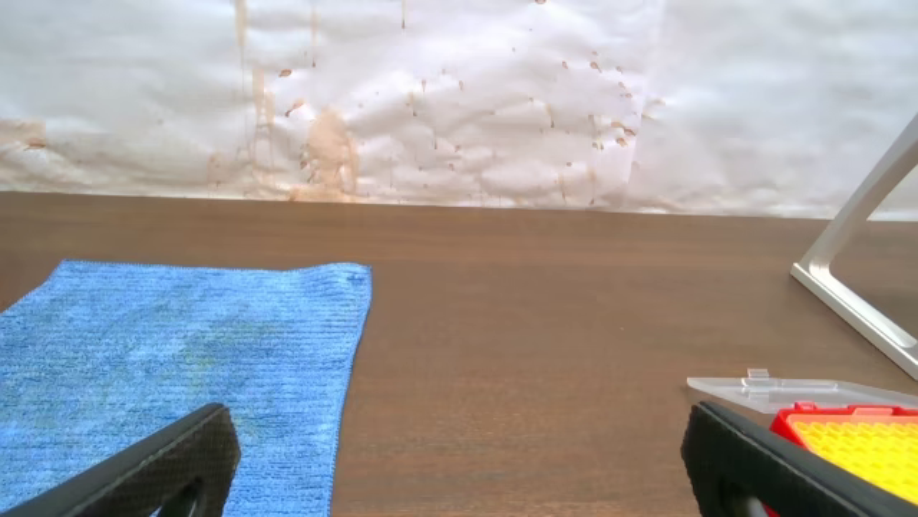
<question>what sideways move puts the gripper in line with the cloth @ (x=158, y=358)?</question>
<answer>Left: 9.0 inches.</answer>
<question>how much further does the gripper need to advance to be level with the cloth @ (x=158, y=358)</question>
<answer>7.4 inches.</answer>
<question>Is the tip box @ (x=854, y=430) right of the gripper or left of it?</question>
<answer>Right.</answer>
<question>How far ahead of your fingertips is the tip box @ (x=854, y=430), counting only the way the gripper faces?</question>
<answer>4.9 inches.</answer>
